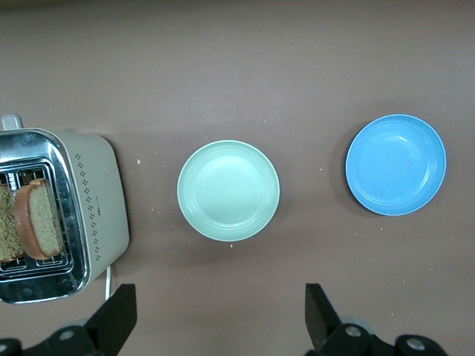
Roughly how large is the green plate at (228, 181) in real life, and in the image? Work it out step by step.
Physical span ~ 19.9 cm
Endpoints: (192, 226), (264, 155)
Apparent span = sqrt((264 - 192)**2 + (226 - 155)**2) = 101 px
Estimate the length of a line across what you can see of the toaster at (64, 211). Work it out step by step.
Physical span ~ 24.5 cm
Endpoints: (64, 132), (64, 297)
Apparent span = 297 - 132 = 165 px
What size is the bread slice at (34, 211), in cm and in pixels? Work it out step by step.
Physical span ~ 10.4 cm
Endpoints: (29, 183), (45, 259)
Apparent span = sqrt((45 - 29)**2 + (259 - 183)**2) = 78 px
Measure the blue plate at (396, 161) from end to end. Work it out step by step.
Physical span ~ 19.9 cm
Endpoints: (395, 114), (395, 215)
Apparent span = 215 - 114 = 101 px
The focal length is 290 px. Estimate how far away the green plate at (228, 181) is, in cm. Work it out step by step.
Distance from the camera = focal length * physical span / apparent span = 290 * 19.9 / 101 = 57.1 cm
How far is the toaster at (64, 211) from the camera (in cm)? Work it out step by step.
Distance from the camera = focal length * physical span / apparent span = 290 * 24.5 / 165 = 43.1 cm
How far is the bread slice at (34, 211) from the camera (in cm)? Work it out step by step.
Distance from the camera = focal length * physical span / apparent span = 290 * 10.4 / 78 = 38.7 cm
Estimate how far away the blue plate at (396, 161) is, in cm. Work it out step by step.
Distance from the camera = focal length * physical span / apparent span = 290 * 19.9 / 101 = 57.1 cm
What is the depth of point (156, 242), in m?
0.595
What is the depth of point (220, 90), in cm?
56.3
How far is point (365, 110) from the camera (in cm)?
56.8
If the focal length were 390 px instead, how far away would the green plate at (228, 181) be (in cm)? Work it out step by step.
Distance from the camera = focal length * physical span / apparent span = 390 * 19.9 / 101 = 76.8 cm
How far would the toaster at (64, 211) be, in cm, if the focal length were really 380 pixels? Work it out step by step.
Distance from the camera = focal length * physical span / apparent span = 380 * 24.5 / 165 = 56.4 cm
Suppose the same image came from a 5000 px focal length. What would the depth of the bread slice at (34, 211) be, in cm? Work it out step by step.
Distance from the camera = focal length * physical span / apparent span = 5000 * 10.4 / 78 = 666.7 cm
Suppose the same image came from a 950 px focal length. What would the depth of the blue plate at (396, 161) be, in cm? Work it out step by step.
Distance from the camera = focal length * physical span / apparent span = 950 * 19.9 / 101 = 187.2 cm
